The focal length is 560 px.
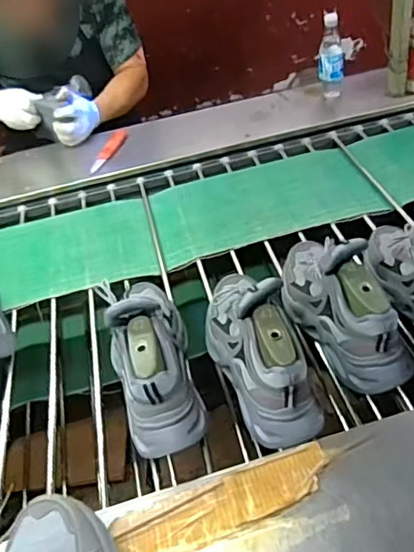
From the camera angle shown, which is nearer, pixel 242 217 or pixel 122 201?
pixel 242 217

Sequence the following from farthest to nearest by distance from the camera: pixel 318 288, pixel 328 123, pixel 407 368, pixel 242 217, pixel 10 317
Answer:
pixel 328 123 → pixel 242 217 → pixel 10 317 → pixel 318 288 → pixel 407 368

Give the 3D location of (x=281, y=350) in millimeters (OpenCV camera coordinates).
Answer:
(94, 94, 714)

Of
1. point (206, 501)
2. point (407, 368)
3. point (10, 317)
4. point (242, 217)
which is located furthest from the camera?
point (242, 217)

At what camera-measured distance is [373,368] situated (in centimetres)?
77.4

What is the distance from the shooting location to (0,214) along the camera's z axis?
1.328m

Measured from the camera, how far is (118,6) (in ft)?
5.024

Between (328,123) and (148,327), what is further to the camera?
(328,123)

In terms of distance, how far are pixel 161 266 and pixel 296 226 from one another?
0.282 meters

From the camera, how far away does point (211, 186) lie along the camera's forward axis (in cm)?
126.4

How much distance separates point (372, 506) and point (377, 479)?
0.033 meters

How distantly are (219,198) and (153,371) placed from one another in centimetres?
60.0

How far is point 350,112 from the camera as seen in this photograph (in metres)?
1.481

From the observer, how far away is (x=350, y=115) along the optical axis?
4.879ft

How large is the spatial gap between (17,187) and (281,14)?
69.32 inches

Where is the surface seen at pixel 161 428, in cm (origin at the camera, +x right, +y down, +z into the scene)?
(-5.9, 19.9, 75.1)

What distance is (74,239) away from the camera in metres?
1.198

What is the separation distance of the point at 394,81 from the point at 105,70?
797 millimetres

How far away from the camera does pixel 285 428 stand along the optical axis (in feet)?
2.449

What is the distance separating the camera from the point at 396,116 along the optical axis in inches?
56.11

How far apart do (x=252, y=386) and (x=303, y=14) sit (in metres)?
2.383

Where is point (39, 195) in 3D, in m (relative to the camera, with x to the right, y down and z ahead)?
(-0.397, -0.192, 1.356)

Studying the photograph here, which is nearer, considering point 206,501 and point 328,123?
point 206,501
